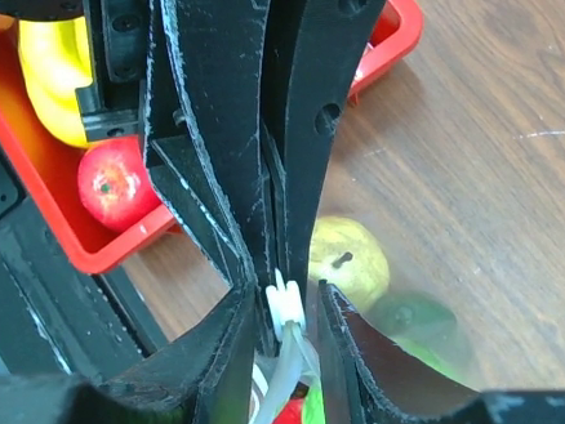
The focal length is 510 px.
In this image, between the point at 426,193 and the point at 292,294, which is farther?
the point at 426,193

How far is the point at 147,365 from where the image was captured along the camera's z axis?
8.5cm

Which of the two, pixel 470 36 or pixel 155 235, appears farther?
pixel 470 36

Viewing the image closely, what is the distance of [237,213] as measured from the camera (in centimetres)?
13.6

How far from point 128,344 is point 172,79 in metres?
0.337

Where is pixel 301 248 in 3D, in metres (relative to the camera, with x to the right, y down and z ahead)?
(0.005, 0.011, 0.148)

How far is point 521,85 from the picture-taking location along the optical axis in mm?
386

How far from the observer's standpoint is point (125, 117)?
17.0 centimetres

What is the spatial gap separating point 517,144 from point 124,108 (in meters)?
0.314

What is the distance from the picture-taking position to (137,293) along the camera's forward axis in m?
0.427

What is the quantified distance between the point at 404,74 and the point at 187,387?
1.227ft

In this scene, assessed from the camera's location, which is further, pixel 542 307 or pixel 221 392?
pixel 542 307

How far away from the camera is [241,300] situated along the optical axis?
0.410 feet

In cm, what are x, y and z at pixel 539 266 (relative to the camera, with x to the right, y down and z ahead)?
(19.1, 4.0, 37.0)

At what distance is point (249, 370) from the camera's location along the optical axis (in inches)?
5.07

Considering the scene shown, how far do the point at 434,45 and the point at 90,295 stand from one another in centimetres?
35.0

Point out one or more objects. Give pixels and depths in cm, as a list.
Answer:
- slider (283, 312): 14.4 cm

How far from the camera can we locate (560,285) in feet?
1.202
